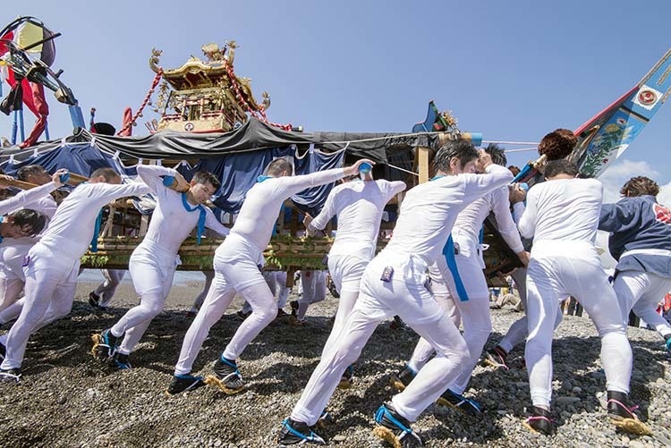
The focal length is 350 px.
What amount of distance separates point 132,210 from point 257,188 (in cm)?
751

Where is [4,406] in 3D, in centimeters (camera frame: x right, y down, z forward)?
(-285, 157, 297)

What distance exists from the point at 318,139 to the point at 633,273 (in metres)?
4.97

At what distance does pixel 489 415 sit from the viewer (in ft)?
8.61

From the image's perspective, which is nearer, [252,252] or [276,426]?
[276,426]

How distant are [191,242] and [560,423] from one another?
14.9ft

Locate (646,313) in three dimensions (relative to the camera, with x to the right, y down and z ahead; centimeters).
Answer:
(335, 96, 372)

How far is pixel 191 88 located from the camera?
13.2 m

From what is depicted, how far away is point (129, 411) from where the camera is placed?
9.37ft

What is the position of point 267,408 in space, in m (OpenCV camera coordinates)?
(-0.56, 1.52, 2.86)

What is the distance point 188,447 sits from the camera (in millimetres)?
2311

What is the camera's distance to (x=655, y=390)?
308 centimetres

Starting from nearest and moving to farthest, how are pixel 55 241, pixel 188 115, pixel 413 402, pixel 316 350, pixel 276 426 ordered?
1. pixel 413 402
2. pixel 276 426
3. pixel 55 241
4. pixel 316 350
5. pixel 188 115

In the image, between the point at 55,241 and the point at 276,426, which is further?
the point at 55,241

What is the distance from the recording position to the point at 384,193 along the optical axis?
3.28m

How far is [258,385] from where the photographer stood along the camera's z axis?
3.31 metres

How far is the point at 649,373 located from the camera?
141 inches

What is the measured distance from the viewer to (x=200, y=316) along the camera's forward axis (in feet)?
10.4

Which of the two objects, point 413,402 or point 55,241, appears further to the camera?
point 55,241

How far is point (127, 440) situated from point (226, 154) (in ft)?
17.2

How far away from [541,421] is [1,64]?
577 inches

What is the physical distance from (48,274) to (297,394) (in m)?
2.89

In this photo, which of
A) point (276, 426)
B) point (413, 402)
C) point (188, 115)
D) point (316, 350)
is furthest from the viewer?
point (188, 115)
